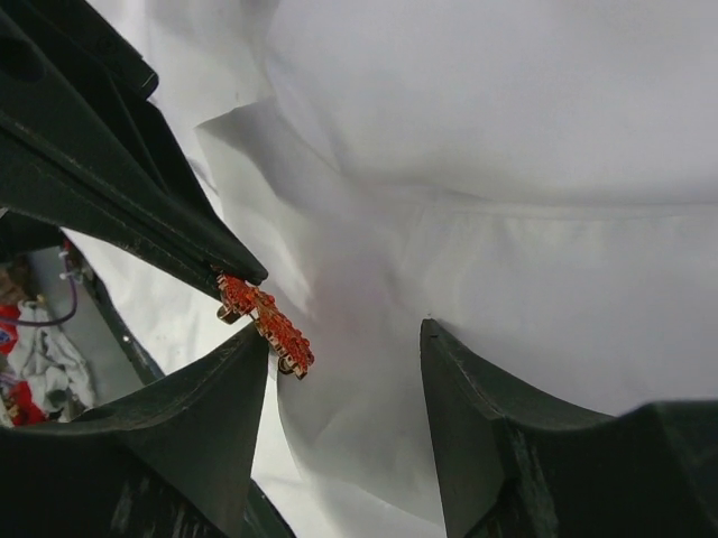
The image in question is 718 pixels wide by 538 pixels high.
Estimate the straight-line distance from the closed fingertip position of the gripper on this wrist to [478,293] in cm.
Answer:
5.0

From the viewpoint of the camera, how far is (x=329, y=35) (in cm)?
15.5

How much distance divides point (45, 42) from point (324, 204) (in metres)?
0.108

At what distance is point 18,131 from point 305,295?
0.139 metres

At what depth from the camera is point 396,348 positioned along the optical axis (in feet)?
0.629

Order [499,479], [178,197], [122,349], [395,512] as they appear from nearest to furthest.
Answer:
1. [499,479]
2. [178,197]
3. [395,512]
4. [122,349]

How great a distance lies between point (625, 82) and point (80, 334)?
2.738 ft

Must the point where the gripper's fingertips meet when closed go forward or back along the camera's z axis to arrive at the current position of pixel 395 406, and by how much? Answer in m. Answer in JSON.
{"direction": "forward", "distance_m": 0.052}

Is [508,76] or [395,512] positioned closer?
[508,76]

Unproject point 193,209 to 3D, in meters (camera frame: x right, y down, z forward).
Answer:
(-0.054, -0.020, 0.141)

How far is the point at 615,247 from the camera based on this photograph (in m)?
0.123

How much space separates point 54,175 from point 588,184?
13.8 centimetres

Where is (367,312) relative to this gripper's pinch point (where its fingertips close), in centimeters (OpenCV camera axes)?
(0.8, -0.1, 4.8)

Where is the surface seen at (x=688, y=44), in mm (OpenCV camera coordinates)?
(75, -53, 101)

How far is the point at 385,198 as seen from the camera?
0.567 feet

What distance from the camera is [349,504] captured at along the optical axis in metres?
0.234

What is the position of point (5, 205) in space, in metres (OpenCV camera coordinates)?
(-0.085, -0.016, 0.103)

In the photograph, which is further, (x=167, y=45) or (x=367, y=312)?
(x=167, y=45)

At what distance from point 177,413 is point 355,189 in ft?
0.404

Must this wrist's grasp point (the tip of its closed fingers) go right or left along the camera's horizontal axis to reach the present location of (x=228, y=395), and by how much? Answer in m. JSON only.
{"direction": "left", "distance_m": 0.025}

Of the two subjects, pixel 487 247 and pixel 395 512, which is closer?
pixel 487 247

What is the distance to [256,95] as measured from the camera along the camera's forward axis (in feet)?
0.736

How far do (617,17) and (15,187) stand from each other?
15.1 cm

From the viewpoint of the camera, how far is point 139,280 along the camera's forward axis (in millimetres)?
361

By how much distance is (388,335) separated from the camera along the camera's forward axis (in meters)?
0.193

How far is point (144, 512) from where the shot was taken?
0.217 ft

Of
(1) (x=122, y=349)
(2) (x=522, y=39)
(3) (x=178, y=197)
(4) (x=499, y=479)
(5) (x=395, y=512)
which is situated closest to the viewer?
(4) (x=499, y=479)
